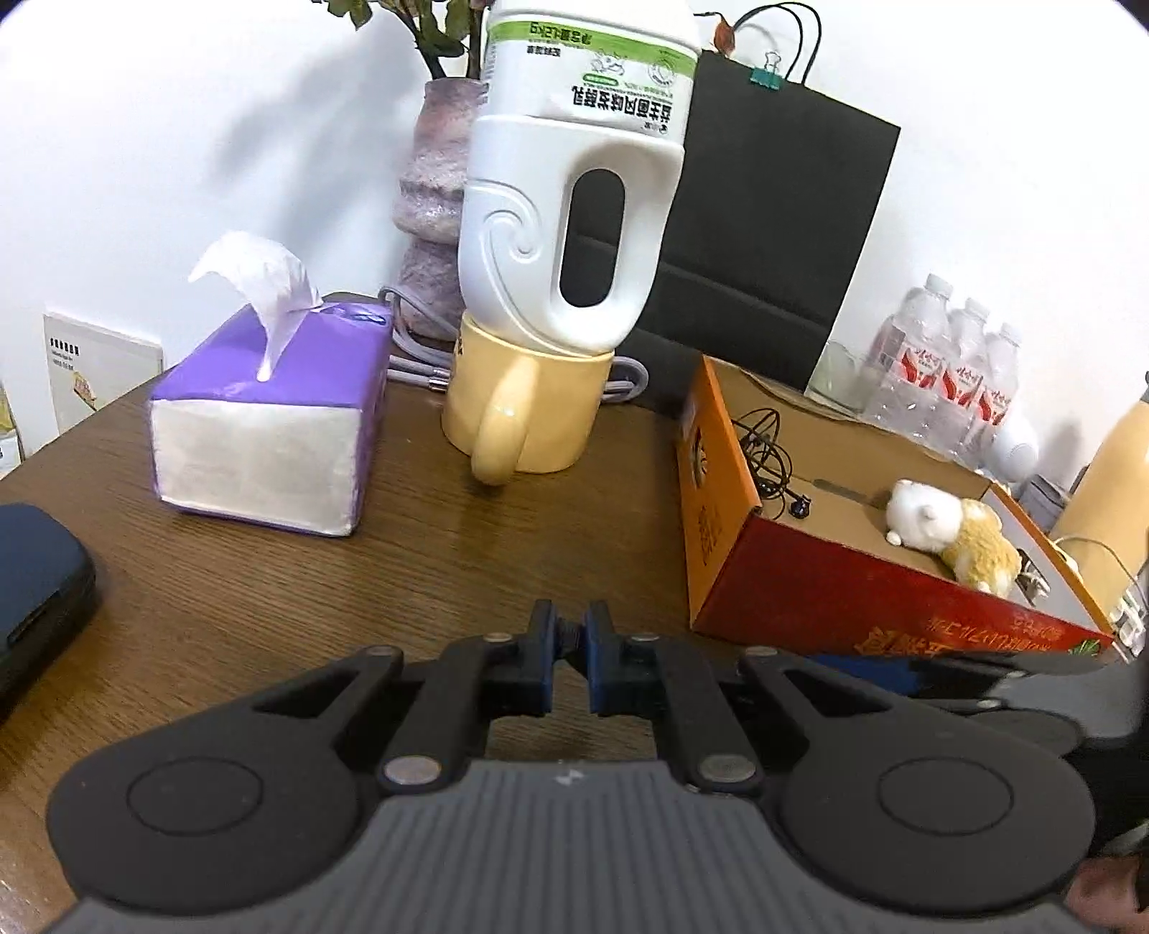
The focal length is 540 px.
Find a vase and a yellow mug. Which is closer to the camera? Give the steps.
Vase: pixel (429, 209), depth ≈ 39.3 cm
Yellow mug: pixel (520, 410), depth ≈ 25.2 cm
Comparison: 25.2 < 39.3
Closer: yellow mug
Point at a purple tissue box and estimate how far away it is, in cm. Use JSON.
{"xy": [277, 452], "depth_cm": 19.2}
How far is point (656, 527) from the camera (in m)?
0.30
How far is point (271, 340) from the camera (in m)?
0.18
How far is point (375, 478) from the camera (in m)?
0.27
